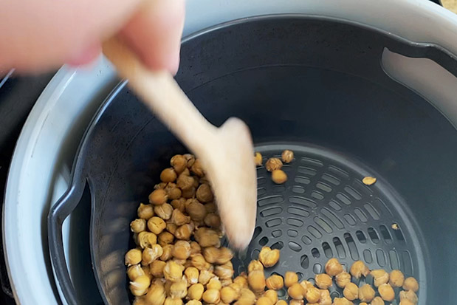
depth of the wooden spoon handle
I need it in centimetres. -> Maybe 49.7cm.
I need to know which is nearer the camera, the wooden spoon or the spot at [424, 229]. -> The wooden spoon is closer.
Now find how far the spot at [371, 61] is from the wooden spoon handle at [162, 97]. I need it in centimetres. -> My estimate is 20.9cm.
Distance of the spot at [285, 203] from the lens in centimetres? -> Looks like 68.3cm.
Is distance camera to the spot at [371, 61] smaller than 100cm? Yes or no? -> Yes.
Q: distance between the wooden spoon at [200, 140] and the spot at [283, 145] in centimetres? -> The distance is about 19.3cm.
How far off is the spot at [283, 145] from whoever took this picture in centimetres? -> Estimated at 71.7cm.
Not the pixel distance, the real one: how far is the spot at [285, 203] from the spot at [424, 229] in centimetres? -> That's roughly 12.7cm.
